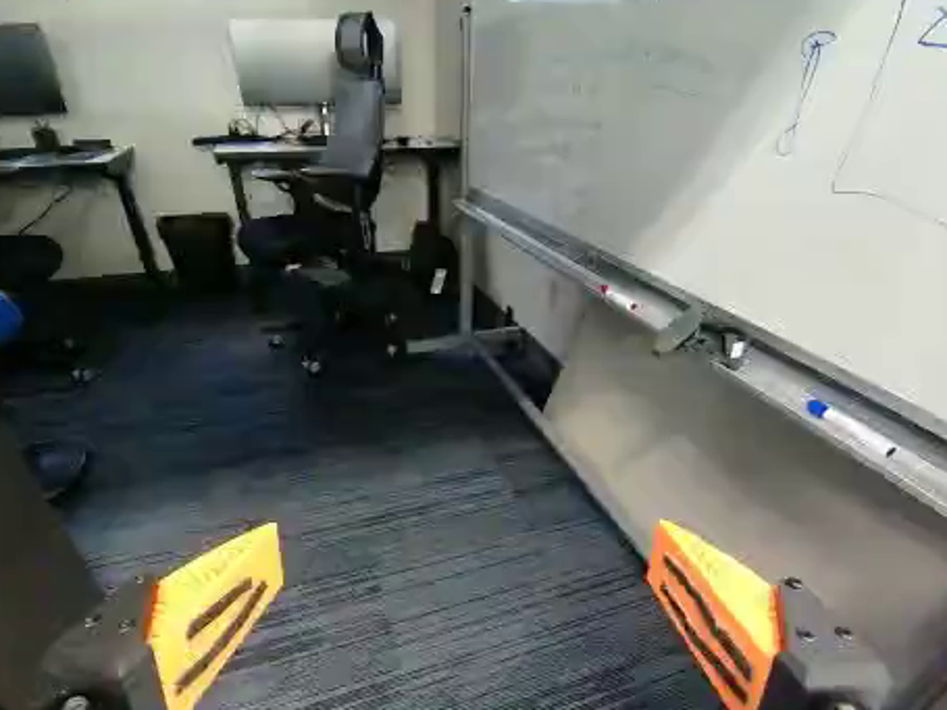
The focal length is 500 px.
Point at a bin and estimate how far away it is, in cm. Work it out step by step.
Location: (198, 252)
Edges: (193, 214), (201, 293)
Size in the image = sqrt((201 - 193)^2 + (293 - 214)^2) = 79 px
True size ≈ 42.7 cm
Depth = focal length * true size / size in the image = 500 * 42.7 / 79 = 270.3 cm
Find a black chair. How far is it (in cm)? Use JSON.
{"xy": [356, 125], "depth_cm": 195.1}
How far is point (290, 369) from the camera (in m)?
2.164
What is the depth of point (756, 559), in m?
1.034
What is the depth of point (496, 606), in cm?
121.6
